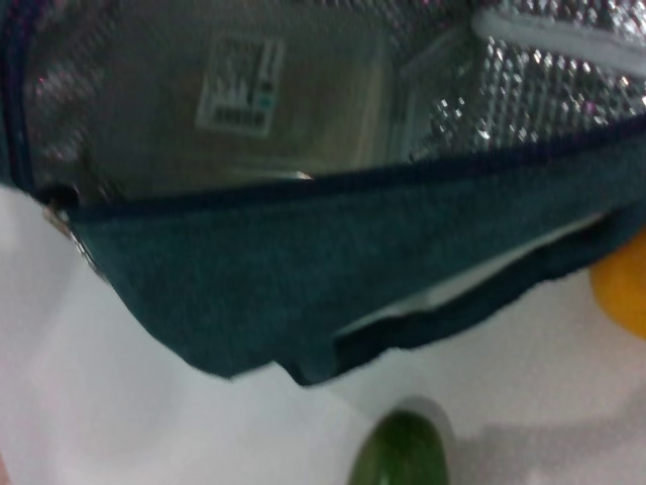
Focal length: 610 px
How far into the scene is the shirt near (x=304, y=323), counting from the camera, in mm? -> no shirt in this image
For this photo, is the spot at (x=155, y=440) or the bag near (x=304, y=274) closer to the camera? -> bag near (x=304, y=274)
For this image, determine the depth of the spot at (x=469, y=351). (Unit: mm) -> 266
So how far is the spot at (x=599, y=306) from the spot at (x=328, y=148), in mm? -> 127
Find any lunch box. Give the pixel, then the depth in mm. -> (x=233, y=101), 252 millimetres
